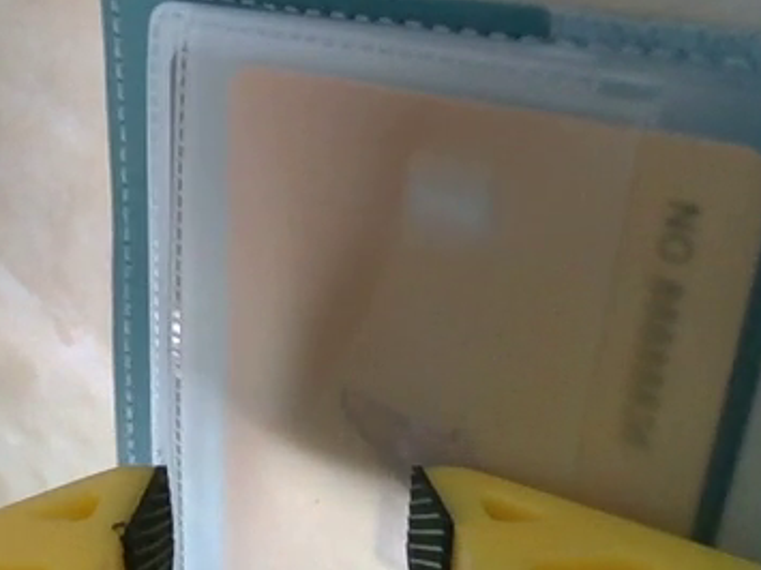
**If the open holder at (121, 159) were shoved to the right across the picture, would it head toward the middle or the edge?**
The middle.

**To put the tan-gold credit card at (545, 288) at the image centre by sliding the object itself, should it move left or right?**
Left.

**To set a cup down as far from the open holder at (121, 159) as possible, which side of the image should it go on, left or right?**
Right.

